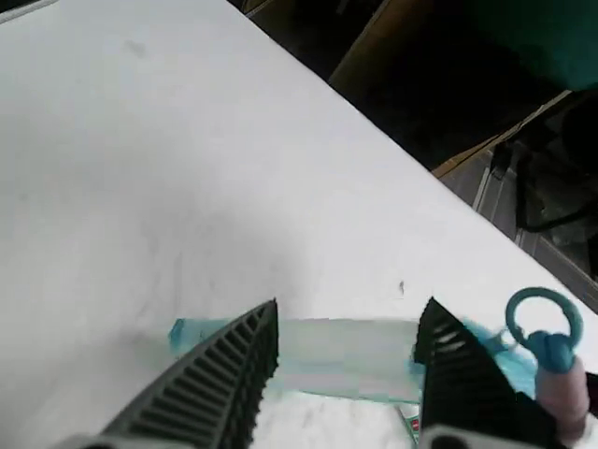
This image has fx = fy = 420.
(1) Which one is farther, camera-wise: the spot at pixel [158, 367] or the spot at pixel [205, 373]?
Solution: spot at pixel [158, 367]
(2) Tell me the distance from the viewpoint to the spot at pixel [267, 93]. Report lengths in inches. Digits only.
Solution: 18.4
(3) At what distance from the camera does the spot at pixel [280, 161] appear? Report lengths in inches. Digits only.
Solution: 17.0
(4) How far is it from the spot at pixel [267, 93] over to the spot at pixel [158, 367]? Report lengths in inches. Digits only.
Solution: 12.0
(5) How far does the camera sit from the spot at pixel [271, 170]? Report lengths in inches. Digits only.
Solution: 16.6
